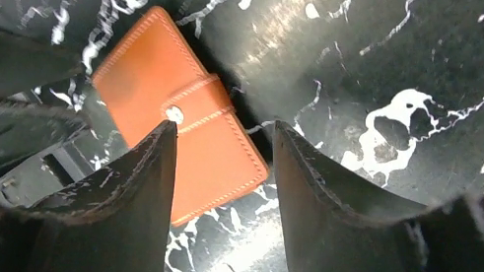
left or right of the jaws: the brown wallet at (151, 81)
left
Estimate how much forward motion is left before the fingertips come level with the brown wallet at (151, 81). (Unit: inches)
2.2
